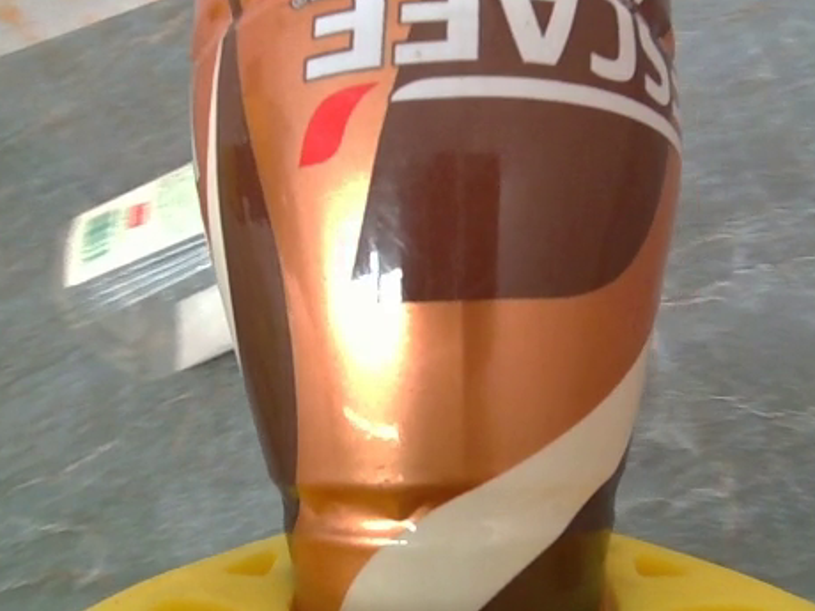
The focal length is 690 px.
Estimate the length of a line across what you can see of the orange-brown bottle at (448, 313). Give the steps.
Real size ≈ 4.2 cm
Opposite edges: (229, 313), (654, 313)
Apparent size = 654 - 229 = 425 px
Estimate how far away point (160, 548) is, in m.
0.25
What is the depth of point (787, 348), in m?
0.20
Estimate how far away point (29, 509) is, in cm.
28.2
